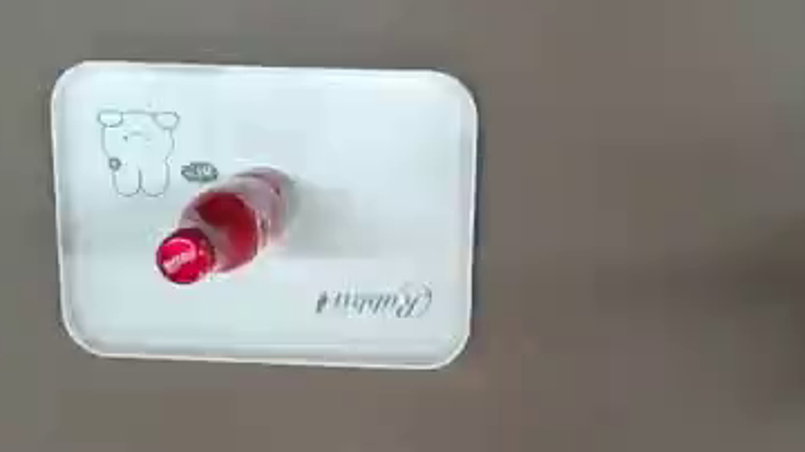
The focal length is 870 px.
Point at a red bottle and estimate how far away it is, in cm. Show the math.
Position in the image: (238, 215)
Edges: (204, 194), (248, 261)
Size in pixels = sqrt((248 - 204)^2 + (261 - 194)^2) = 80 px
Actual size: about 5.0 cm
Depth = focal length * actual size / size in pixels = 870 * 5.0 / 80 = 54.4 cm
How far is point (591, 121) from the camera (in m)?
0.63
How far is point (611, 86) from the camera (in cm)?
62.3
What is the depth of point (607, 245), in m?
0.64
